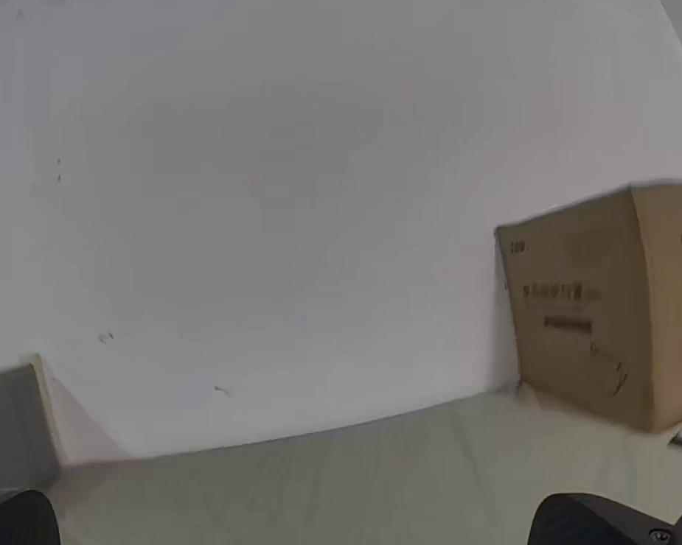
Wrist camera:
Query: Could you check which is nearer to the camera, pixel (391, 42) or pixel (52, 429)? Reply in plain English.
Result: The closer one is pixel (52, 429).
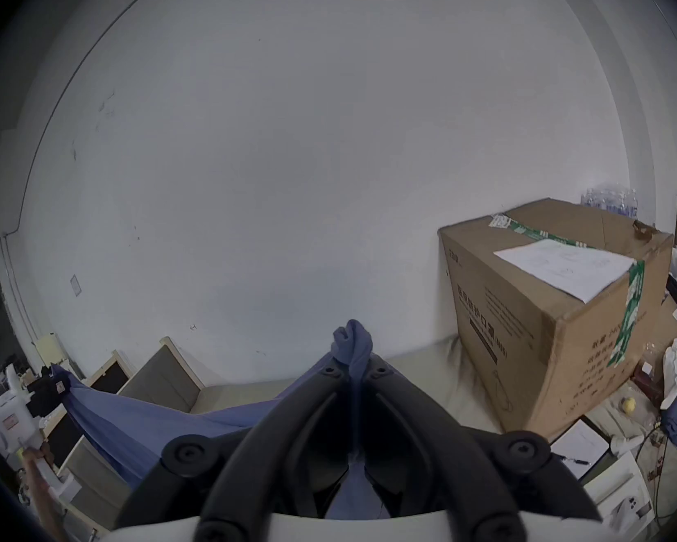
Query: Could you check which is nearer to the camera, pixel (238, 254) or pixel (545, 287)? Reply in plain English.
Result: The closer one is pixel (545, 287).
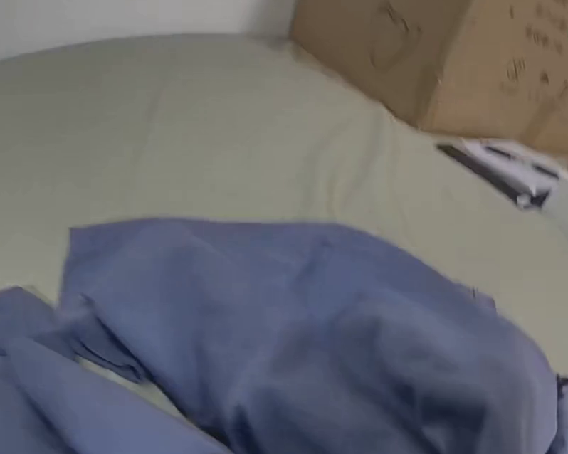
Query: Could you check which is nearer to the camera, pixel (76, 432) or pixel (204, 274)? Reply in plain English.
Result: The closer one is pixel (76, 432).
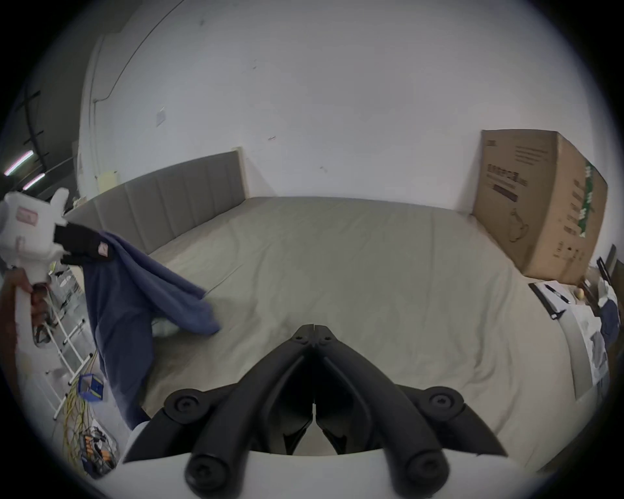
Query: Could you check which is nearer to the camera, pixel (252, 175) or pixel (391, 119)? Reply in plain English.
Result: The closer one is pixel (391, 119).
